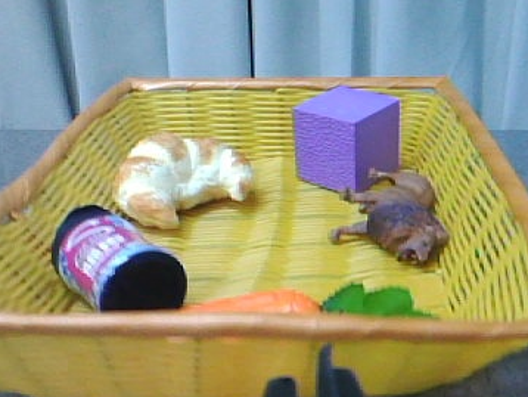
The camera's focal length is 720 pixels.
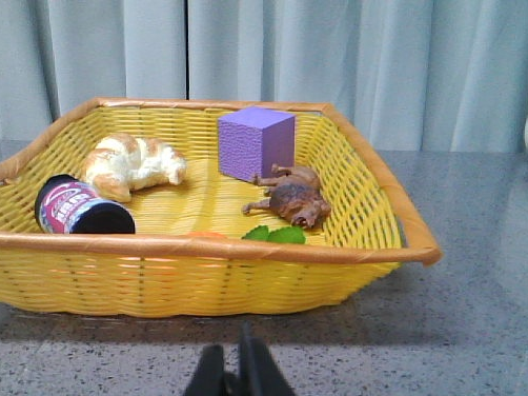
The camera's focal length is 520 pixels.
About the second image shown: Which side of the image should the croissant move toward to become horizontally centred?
right
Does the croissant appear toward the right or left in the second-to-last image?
left
